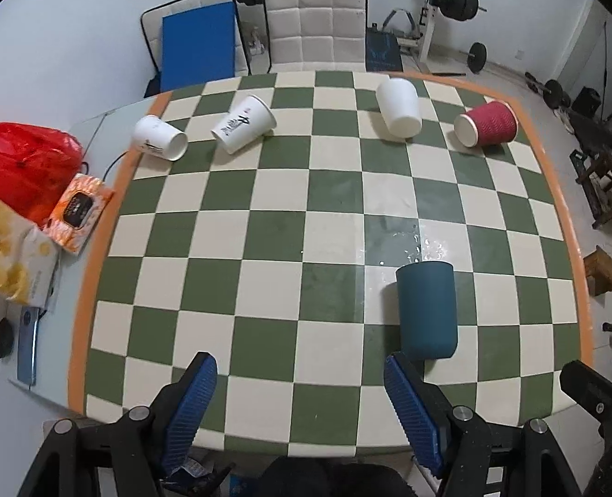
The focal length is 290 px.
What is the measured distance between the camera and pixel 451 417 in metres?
0.066

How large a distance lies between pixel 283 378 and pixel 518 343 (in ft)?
1.093

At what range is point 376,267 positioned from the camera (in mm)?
361

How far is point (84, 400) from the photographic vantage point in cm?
29.3

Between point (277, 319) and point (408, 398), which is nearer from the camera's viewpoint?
point (408, 398)

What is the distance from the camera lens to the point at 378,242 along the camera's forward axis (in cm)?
37.5

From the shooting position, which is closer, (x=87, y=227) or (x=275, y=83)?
(x=87, y=227)

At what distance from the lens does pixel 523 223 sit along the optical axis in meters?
0.381

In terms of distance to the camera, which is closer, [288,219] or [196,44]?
[288,219]

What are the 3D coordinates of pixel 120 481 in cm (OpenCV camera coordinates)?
(-4.3, 5.2, 3.8)

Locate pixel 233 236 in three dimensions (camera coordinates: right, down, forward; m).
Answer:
(-0.100, -0.017, 0.387)

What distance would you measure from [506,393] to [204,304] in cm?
43.3

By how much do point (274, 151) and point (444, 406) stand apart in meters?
0.438

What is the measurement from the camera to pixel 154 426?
61 millimetres

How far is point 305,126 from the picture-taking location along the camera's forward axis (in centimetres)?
46.7

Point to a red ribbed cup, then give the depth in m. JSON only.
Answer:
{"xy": [485, 124], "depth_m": 0.389}

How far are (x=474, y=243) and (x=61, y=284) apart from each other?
27.31 inches

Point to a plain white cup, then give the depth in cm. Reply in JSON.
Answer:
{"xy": [398, 108], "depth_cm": 40.3}

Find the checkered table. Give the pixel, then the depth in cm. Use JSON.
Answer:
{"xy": [249, 242], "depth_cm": 38.3}

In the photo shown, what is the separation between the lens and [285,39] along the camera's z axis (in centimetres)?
95.6

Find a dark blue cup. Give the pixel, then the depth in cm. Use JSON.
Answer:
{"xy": [427, 310], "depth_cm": 27.5}
